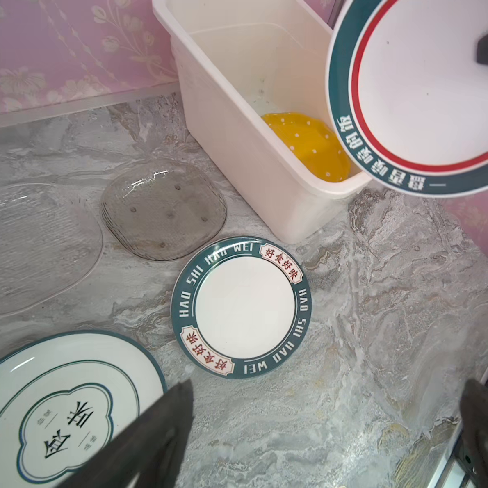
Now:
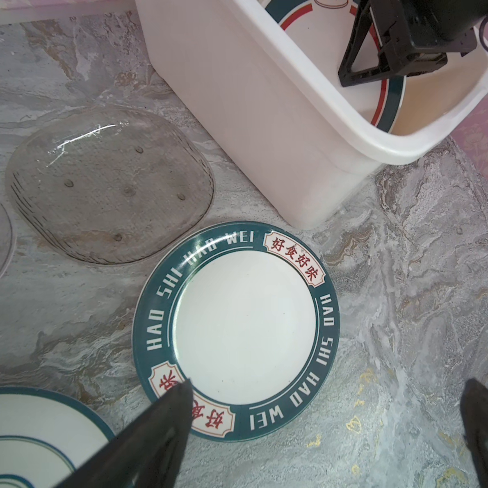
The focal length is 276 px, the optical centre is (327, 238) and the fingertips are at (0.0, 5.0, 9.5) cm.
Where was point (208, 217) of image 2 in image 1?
[222, 233]
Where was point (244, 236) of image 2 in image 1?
[246, 246]
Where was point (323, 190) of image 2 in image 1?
[299, 216]
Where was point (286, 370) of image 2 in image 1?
[271, 339]
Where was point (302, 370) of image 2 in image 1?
[282, 339]
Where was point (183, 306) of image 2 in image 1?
[203, 291]
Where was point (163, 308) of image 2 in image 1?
[190, 291]
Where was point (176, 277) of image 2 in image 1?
[199, 271]
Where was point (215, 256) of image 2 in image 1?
[225, 259]
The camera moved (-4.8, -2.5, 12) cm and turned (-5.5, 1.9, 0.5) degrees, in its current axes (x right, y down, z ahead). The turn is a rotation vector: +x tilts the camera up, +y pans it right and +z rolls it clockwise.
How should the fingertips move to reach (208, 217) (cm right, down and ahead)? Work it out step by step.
Same point in image 1: (222, 233)
Lens distortion: small, but non-square pixels can throw off triangulation
Depth ≈ 29.2 cm
Right of the camera ≈ -12.5 cm
Down from the camera ≈ -2.0 cm
Offset = (right, down, depth) − fingertips = (-12.5, -2.0, 29.2) − (0.0, 5.0, 9.5) = (-12.5, -7.0, 19.7) cm
Would the fingertips close on that exact spot? no
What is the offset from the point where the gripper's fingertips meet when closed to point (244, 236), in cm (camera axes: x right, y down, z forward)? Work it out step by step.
Same point in image 1: (246, 246)
Lens distortion: small, but non-square pixels can throw off triangulation
Depth ≈ 28.6 cm
Right of the camera = (x − centre x) × depth ÷ focal length = (244 − 327) × 28.6 ÷ 276 = -8.6 cm
Down from the camera = (y − centre y) × depth ÷ focal length = (236 − 238) × 28.6 ÷ 276 = -0.2 cm
Offset = (right, down, depth) − fingertips = (-8.6, -0.2, 28.6) − (0.0, 5.0, 9.5) = (-8.6, -5.2, 19.1) cm
Would the fingertips close on that exact spot? no
